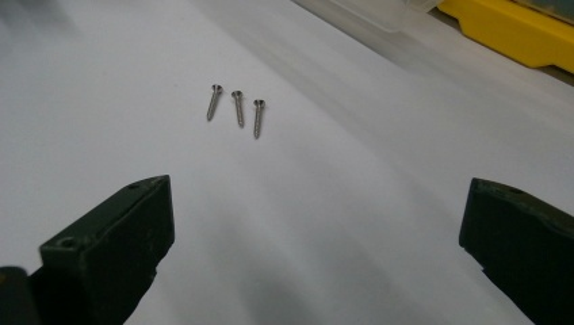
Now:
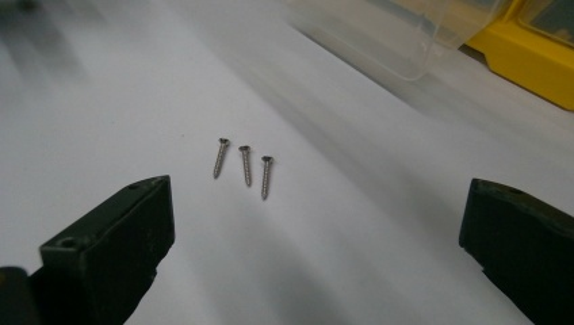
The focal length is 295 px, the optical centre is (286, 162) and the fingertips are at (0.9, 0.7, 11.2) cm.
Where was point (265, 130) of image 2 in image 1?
[256, 79]
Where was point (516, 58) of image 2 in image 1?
[485, 20]
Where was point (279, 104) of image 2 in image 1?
[270, 58]
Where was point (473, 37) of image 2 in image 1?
[444, 1]
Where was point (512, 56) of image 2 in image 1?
[482, 18]
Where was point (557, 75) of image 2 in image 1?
[521, 34]
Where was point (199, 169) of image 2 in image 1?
[193, 115]
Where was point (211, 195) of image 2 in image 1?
[205, 136]
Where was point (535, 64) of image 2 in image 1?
[502, 25]
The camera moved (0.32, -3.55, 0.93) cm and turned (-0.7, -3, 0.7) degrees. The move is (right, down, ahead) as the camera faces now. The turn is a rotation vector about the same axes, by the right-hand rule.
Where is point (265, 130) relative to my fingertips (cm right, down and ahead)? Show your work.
In image 1: (256, 79)
Lens distortion: small
Without the rotation = (256, 79) rotated by (0.7, 3, -0.7) degrees = (270, 76)
Parallax in y = 76 - 130 = -54 px
Pixels from centre = 76 - 162 = -86 px
Depth = (focal length * move down - pixels from centre * move ahead) / parallax = (295 * (-3.55) - (-86) * 0.93) / (-54) = (-1047.25 - (-79.98)) / (-54) = -967.27 / (-54) = 17.9 cm
Right of the camera = (x - centre x) * depth / focal length = (265 - 286) * 17.9 / 295 = -1.3 cm
Down from the camera = (y - centre y) * depth / focal length = (130 - 162) * 17.9 / 295 = -1.9 cm
Offset = (right, down, depth) - fingertips = (-1.3, -1.9, 17.9) - (0.9, 0.7, 11.2) = (-2.2, -2.6, 6.7) cm
Would closing now pinch that exact spot? no
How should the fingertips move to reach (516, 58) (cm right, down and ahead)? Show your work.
In image 1: (485, 20)
Lens distortion: small
Without the rotation = (485, 20) rotated by (0.7, 3, -0.7) degrees = (508, 7)
Parallax in y = 7 - 58 = -51 px
Pixels from centre = 7 - 162 = -155 px
Depth = (focal length * move down - pixels from centre * move ahead) / parallax = (295 * (-3.55) - (-155) * 0.93) / (-51) = (-1047.25 - (-144.15)) / (-51) = -903.1 / (-51) = 17.7 cm
Right of the camera = (x - centre x) * depth / focal length = (516 - 286) * 17.7 / 295 = 13.8 cm
Down from the camera = (y - centre y) * depth / focal length = (58 - 162) * 17.7 / 295 = -6.2 cm
Offset = (right, down, depth) - fingertips = (13.8, -6.2, 17.7) - (0.9, 0.7, 11.2) = (12.9, -6.9, 6.5) cm
Would closing now pinch that exact spot? no
